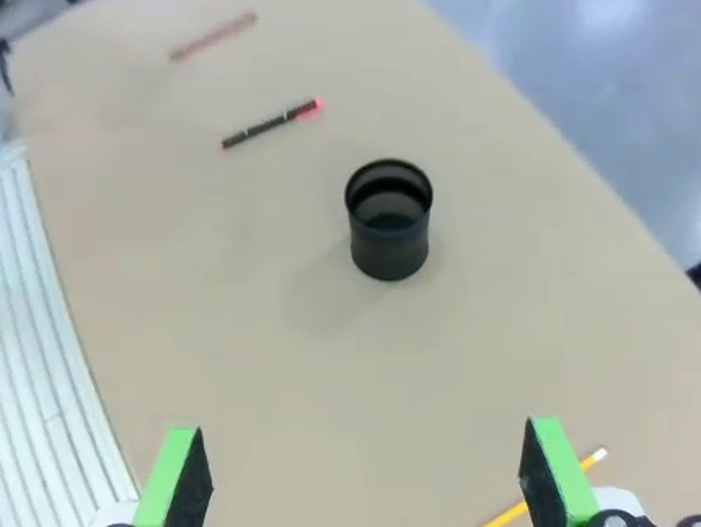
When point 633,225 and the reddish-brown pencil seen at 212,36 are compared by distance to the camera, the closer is point 633,225.
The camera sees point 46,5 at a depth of 230.8cm.
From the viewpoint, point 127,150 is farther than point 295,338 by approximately 13.4cm.
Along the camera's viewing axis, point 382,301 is 60.1cm out.
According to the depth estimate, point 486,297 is 59.5cm from the camera.
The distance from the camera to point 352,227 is 55.8cm.
